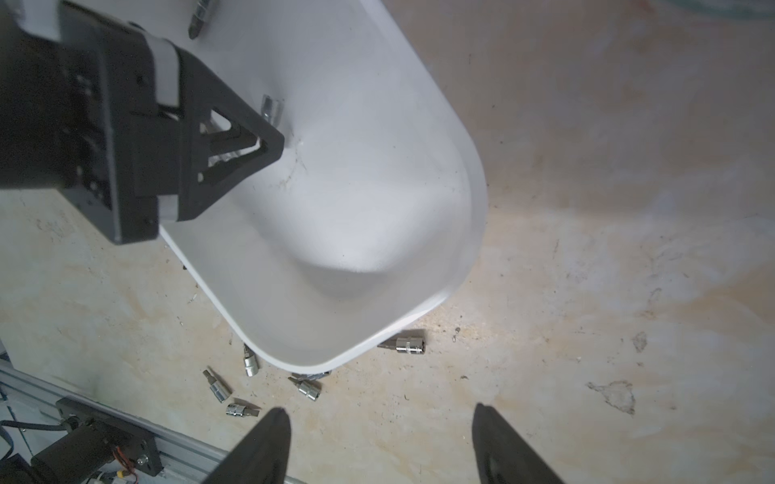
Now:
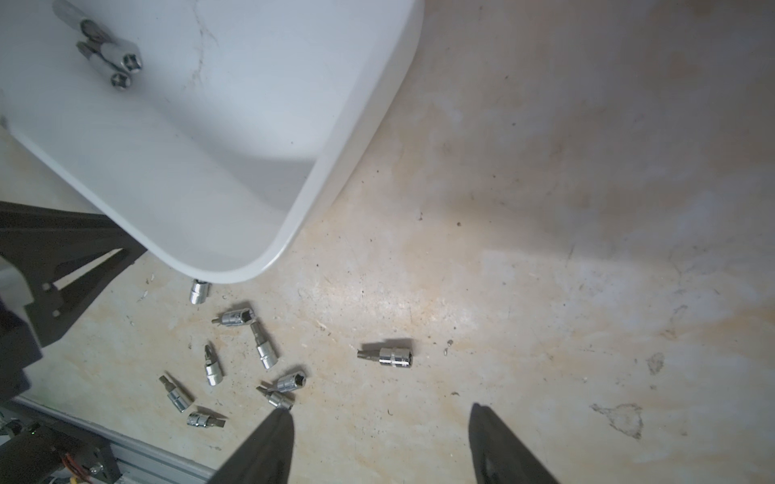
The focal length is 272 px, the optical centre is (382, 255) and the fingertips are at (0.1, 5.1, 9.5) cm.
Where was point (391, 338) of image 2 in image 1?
[406, 329]
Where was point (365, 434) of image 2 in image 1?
[384, 419]
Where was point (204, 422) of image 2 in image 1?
[241, 411]
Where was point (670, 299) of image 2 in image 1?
[646, 283]
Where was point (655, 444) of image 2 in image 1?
[648, 418]
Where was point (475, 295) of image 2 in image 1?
[477, 286]
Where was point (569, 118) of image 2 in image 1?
[546, 136]
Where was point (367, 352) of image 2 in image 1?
[385, 342]
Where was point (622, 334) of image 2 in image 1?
[607, 316]
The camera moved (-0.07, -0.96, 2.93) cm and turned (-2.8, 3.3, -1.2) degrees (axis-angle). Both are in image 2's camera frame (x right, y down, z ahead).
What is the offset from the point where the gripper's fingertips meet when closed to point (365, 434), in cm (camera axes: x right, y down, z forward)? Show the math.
In image 1: (384, 419)
Lens distortion: small
Corrected for the turn = (384, 419) rotated by (2.8, -3.3, 1.2) degrees = (365, 401)
Disparity in y = 401 - 434 = -33 px
Pixels from centre = 401 - 255 = 146 px
Depth = (focal length · move down - pixels from centre · move ahead) / disparity = (272 · (-0.96) - 146 · 2.93) / (-33) = (-261.12 - 427.78) / (-33) = -688.9 / (-33) = 20.9 cm
Right of the camera ≈ -1.3 cm
Down from the camera ≈ 12.8 cm
From the fingertips = (right, down, depth) - fingertips = (-1.3, 12.8, 20.9) - (0.1, 5.1, 9.5) = (-1.4, 7.7, 11.4) cm
Between the fingers? no
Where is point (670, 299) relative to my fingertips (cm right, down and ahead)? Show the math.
In image 1: (646, 283)
Lens distortion: small
Corrected for the turn = (646, 283) rotated by (2.8, -3.3, 1.2) degrees = (616, 274)
Disparity in x = 616 - 670 = -54 px
Pixels from centre = 616 - 382 = 234 px
Depth = (focal length · move right - pixels from centre · move ahead) / disparity = (272 · (-0.07) - 234 · 2.93) / (-54) = (-19.04 - 685.62) / (-54) = -704.66 / (-54) = 13.0 cm
Right of the camera = (x - centre x) · depth / focal length = (670 - 382) · 13.0 / 272 = 13.8 cm
Down from the camera = (y - centre y) · depth / focal length = (299 - 255) · 13.0 / 272 = 2.1 cm
From the fingertips = (right, down, depth) - fingertips = (13.8, 2.1, 13.0) - (0.1, 5.1, 9.5) = (13.7, -3.0, 3.5) cm
Between the fingers? no
